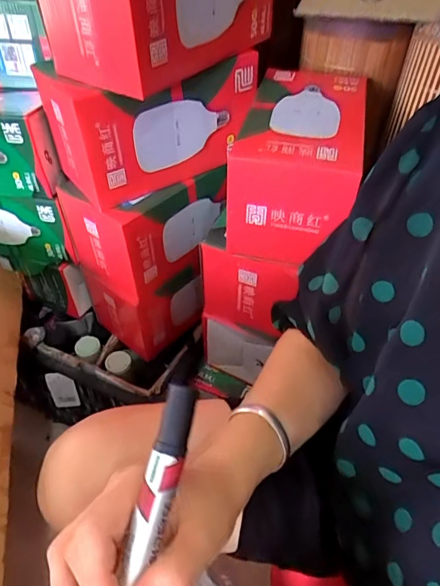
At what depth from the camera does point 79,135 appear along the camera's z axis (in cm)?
44.7

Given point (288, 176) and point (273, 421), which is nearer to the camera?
point (273, 421)

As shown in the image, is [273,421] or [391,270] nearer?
[391,270]

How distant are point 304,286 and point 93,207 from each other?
0.266 meters

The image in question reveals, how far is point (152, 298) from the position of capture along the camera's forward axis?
0.591 m

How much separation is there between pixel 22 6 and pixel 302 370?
1.737 ft

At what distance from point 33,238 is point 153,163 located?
227 millimetres

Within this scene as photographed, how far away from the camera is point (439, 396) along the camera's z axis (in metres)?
0.260

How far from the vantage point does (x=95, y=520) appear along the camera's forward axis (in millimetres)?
218

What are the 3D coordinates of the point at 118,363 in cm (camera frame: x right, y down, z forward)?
(-15.5, 10.8, 66.0)

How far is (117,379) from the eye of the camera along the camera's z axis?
63.4 centimetres

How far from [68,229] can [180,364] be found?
260 mm

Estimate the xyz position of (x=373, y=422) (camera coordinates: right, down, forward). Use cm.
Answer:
(10.5, 8.9, 29.7)

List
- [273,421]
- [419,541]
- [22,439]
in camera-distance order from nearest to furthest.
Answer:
[419,541] → [273,421] → [22,439]

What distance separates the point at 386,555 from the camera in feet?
1.000

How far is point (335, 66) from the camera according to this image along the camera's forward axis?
562mm

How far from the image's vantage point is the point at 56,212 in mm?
572

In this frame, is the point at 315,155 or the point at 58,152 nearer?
the point at 315,155

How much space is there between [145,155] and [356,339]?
30.9cm

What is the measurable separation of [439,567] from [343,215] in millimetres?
299

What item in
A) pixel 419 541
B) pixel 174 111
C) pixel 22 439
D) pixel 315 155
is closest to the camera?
pixel 419 541

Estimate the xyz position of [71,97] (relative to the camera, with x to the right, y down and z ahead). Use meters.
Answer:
(-0.141, -0.186, 0.410)

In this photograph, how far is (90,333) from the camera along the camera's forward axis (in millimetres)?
719
